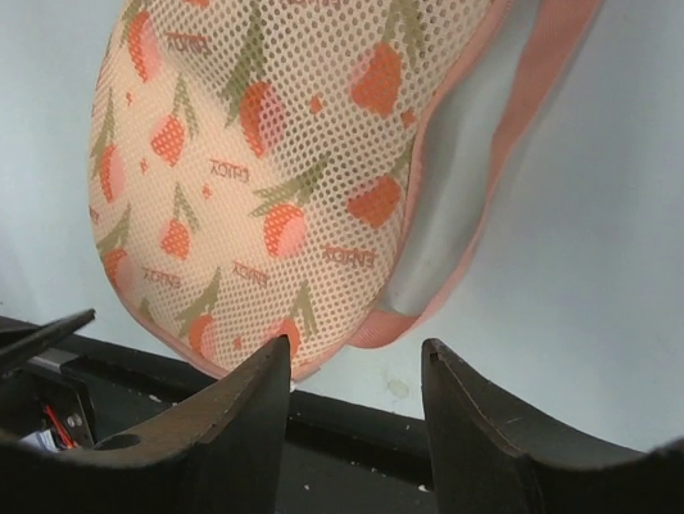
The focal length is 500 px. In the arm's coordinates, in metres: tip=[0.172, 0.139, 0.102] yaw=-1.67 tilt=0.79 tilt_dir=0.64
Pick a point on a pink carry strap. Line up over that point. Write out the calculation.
Pink carry strap: at (571, 0)
Going straight down, the gripper lands at: (470, 274)
Error right in the picture: about 0.031 m
Error up in the picture: about 0.102 m
Picture right, in the arm's axes = (cos(yaw), sin(yaw)) = (cos(-1.67), sin(-1.67)) = (-0.099, -0.995)
Picture up, in the arm's axes = (-sin(yaw), cos(yaw)) = (0.995, -0.099)
Move = error right * picture right + error up * picture up = 0.031 * (-0.099, -0.995) + 0.102 * (0.995, -0.099) = (0.098, -0.041) m
Target = tip + move = (0.172, 0.139) + (0.098, -0.041) = (0.270, 0.098) m
Distance to move = sqrt(0.098^2 + (-0.041)^2) = 0.106 m
Lined up to begin with (within 0.02 m)? 0.106 >= 0.02, so no
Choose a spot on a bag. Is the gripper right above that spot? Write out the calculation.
Bag: at (266, 107)
Going straight down, the gripper lands at: (470, 274)
Error right in the picture: about -0.065 m
Error up in the picture: about 0.069 m
Picture right, in the arm's axes = (cos(yaw), sin(yaw)) = (cos(-1.67), sin(-1.67)) = (-0.099, -0.995)
Picture up, in the arm's axes = (-sin(yaw), cos(yaw)) = (0.995, -0.099)
Move = error right * picture right + error up * picture up = -0.065 * (-0.099, -0.995) + 0.069 * (0.995, -0.099) = (0.075, 0.058) m
Target = tip + move = (0.172, 0.139) + (0.075, 0.058) = (0.247, 0.197) m
Distance to move = sqrt(0.075^2 + 0.058^2) = 0.095 m
Lined up (within 0.02 m)? 0.095 >= 0.02, so no
